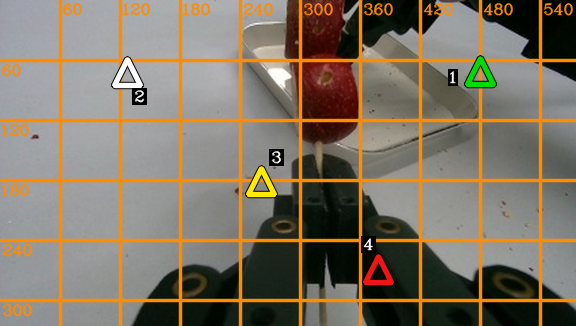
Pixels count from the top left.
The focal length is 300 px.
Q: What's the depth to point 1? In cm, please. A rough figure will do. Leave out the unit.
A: 32
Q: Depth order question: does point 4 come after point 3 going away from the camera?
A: no
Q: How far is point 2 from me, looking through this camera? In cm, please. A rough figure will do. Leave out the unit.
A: 19
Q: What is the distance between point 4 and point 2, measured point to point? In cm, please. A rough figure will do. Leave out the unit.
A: 20
